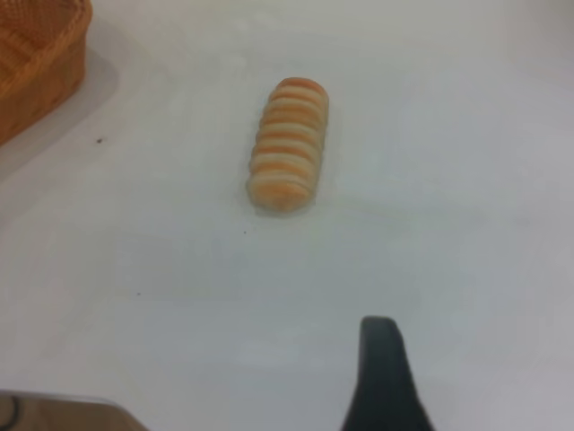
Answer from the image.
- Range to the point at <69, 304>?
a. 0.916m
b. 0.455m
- b
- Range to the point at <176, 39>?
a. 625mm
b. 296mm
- a
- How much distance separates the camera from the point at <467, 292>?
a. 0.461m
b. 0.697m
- a
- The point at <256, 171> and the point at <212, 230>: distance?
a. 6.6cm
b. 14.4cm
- a
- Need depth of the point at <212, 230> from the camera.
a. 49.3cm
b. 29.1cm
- a
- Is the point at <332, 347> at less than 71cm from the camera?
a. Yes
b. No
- a
